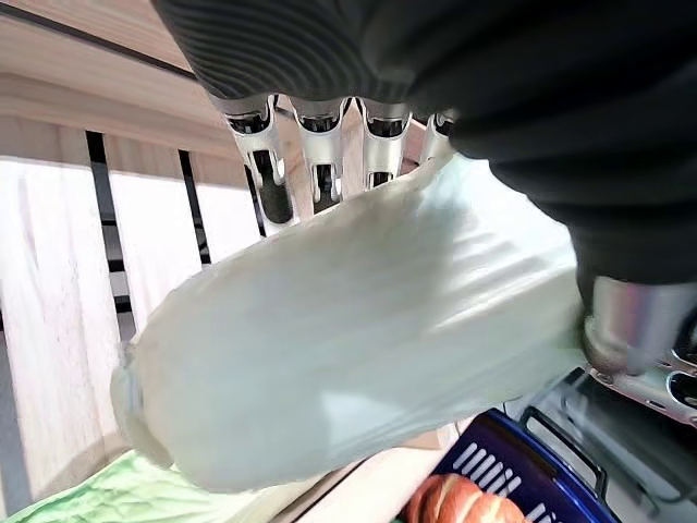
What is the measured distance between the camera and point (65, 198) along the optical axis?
0.915ft

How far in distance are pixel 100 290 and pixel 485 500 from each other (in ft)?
1.80

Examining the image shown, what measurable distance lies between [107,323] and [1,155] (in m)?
0.15

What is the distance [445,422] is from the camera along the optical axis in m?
0.11

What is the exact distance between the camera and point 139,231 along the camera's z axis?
1.037 feet

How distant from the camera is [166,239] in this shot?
1.089 feet

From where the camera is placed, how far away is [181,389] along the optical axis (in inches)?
4.13

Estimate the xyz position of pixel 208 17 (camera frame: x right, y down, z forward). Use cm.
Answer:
(-2.6, -4.8, 6.1)

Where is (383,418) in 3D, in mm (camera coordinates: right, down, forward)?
(8, 40, 99)

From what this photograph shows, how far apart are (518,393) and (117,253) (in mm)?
328

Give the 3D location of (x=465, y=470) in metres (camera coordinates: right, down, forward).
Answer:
(0.196, 0.334, 0.609)

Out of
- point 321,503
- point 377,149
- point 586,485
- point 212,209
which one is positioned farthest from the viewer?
point 586,485

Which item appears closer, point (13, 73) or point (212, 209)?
point (13, 73)

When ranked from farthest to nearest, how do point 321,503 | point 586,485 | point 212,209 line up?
1. point 586,485
2. point 212,209
3. point 321,503

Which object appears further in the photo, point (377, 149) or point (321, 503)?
point (321, 503)

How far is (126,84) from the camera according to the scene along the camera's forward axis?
11.54 inches

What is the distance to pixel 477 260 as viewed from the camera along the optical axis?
9.9 cm

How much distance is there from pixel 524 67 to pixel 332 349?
0.08 metres

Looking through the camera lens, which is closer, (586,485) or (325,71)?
(325,71)

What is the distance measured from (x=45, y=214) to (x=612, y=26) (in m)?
0.36

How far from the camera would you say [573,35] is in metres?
0.04

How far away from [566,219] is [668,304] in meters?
0.03

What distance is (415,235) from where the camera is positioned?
102 mm
